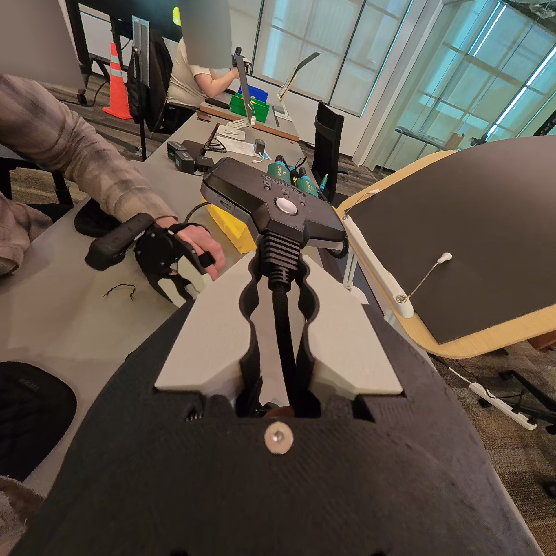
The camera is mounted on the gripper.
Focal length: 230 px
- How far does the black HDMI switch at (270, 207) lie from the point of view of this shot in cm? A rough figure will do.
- Approximately 13 cm.
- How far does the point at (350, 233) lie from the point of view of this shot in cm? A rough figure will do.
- Approximately 38 cm.
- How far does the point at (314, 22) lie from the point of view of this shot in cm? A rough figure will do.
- Approximately 379 cm.
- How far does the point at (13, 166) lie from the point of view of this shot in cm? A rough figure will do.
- Approximately 51 cm.
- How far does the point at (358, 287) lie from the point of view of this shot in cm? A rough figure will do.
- Approximately 57 cm.
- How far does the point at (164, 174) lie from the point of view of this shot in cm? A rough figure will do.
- Approximately 71 cm.
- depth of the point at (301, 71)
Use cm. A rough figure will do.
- Approximately 419 cm.
